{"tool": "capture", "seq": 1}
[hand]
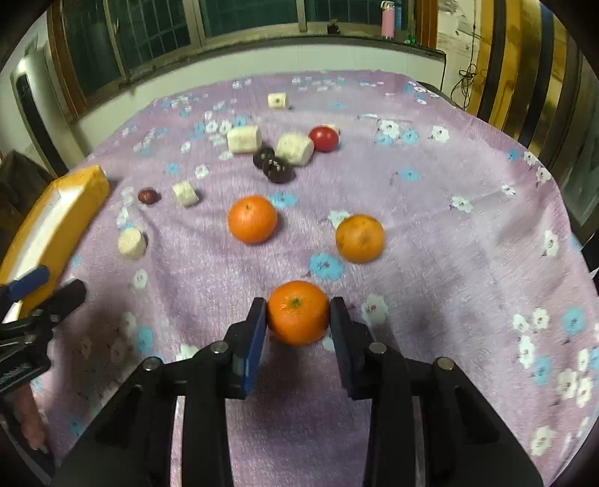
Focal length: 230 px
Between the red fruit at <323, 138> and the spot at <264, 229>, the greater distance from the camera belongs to the red fruit at <323, 138>.
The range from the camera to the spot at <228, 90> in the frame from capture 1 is 43.6 cm.
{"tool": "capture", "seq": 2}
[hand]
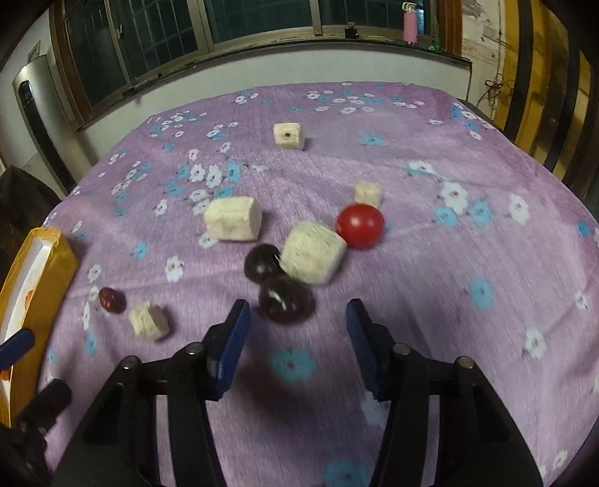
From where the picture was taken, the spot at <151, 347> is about 11.4 cm away.
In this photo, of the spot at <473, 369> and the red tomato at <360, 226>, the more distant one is the red tomato at <360, 226>.
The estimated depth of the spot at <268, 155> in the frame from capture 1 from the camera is 20.1 cm.
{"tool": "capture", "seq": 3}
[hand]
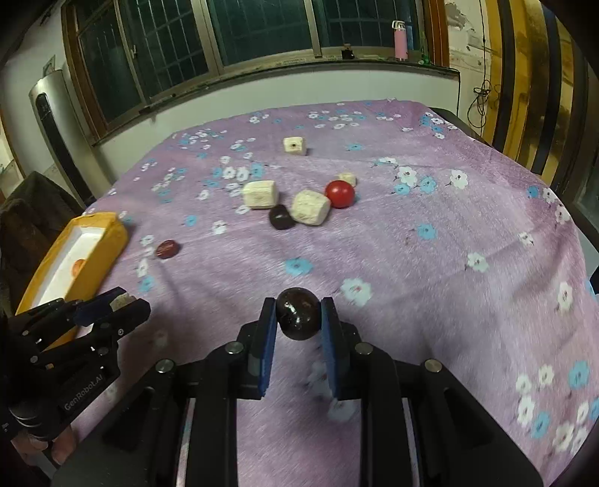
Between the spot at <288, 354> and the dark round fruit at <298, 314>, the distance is 5.2 cm.
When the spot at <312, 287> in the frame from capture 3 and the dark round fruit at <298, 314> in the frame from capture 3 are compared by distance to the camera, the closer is the dark round fruit at <298, 314> in the frame from capture 3.
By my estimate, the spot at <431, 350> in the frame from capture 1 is 10.3 cm from the camera.
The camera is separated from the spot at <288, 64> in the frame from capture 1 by 89.6 cm.
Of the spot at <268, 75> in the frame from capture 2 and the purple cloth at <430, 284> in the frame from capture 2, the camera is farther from the spot at <268, 75> in the frame from capture 2.
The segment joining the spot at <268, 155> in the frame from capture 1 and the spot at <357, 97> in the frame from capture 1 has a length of 23.3 cm.
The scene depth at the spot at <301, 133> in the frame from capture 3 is 38.8 cm.
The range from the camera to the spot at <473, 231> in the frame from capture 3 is 17.1 cm.
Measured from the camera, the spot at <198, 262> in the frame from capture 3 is 21.1 cm away.
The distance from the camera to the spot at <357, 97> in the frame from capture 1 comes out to 31.2 cm.
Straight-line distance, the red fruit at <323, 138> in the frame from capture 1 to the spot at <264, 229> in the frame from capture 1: 12.2 cm.
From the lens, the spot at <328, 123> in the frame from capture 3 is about 39.6 cm away.
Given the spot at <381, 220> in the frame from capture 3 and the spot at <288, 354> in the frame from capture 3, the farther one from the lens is the spot at <381, 220> in the frame from capture 3.
